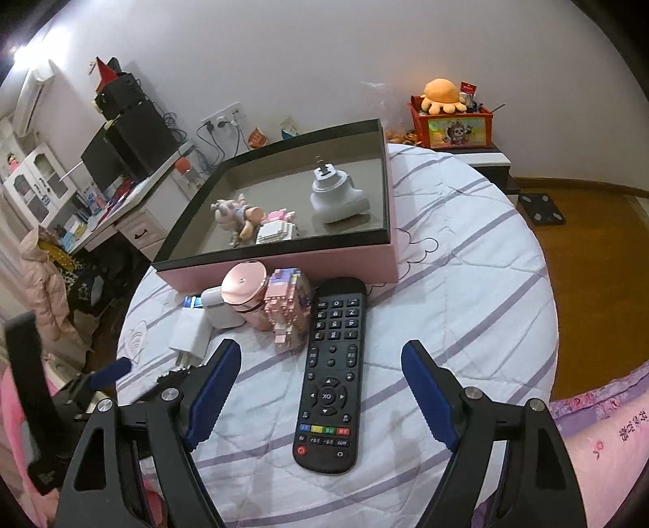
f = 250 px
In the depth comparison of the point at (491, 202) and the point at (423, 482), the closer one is the point at (423, 482).
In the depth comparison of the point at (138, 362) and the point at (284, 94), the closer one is the point at (138, 362).
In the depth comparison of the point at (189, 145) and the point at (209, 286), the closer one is the point at (209, 286).
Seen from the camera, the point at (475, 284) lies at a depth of eighteen centimetres.
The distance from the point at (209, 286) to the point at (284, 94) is one hundred nine centimetres.
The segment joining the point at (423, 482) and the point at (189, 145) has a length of one hundred fifty-six centimetres.
